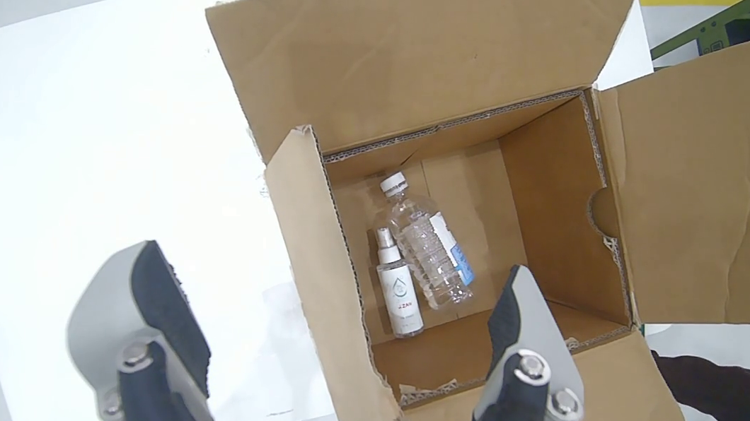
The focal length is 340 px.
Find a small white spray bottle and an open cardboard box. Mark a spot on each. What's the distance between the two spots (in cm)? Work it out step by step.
Small white spray bottle: pixel (397, 292), depth ≈ 41.6 cm
Open cardboard box: pixel (431, 46), depth ≈ 23.1 cm
Gap in the image plane ≈ 19.4 cm
Depth gap = 41.6 - 23.1 = 18.5 cm
Straight-line distance = sqrt(gap in the image plane^2 + depth gap^2) = sqrt(19.4^2 + 18.5^2) = 26.8 cm
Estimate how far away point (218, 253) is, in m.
0.439
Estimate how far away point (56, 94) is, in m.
0.407
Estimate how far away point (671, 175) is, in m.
0.273
